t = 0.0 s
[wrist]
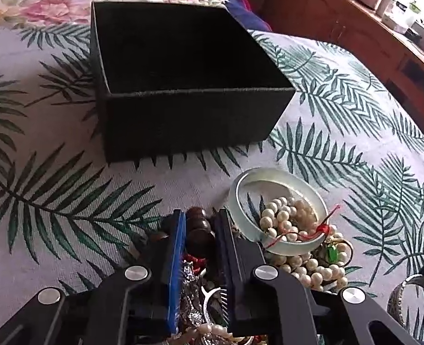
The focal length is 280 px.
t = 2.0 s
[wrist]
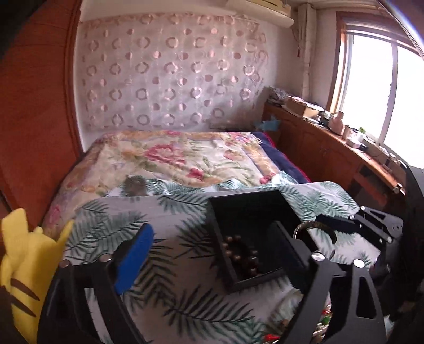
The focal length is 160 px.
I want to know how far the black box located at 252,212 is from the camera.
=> About 10 inches.
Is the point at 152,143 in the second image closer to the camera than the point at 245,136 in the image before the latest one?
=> Nope.
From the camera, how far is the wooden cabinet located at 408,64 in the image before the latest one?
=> About 39 inches.
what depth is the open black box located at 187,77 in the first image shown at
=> About 10 inches.
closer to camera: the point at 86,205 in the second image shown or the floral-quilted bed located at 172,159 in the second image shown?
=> The point at 86,205 in the second image shown.
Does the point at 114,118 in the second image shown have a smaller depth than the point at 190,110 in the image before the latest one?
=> Nope.
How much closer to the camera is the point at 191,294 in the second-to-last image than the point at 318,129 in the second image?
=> 45 inches.
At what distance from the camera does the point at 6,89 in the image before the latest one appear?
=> About 7 inches.
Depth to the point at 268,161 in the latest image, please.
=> About 42 inches.
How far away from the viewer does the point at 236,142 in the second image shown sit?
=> About 50 inches.
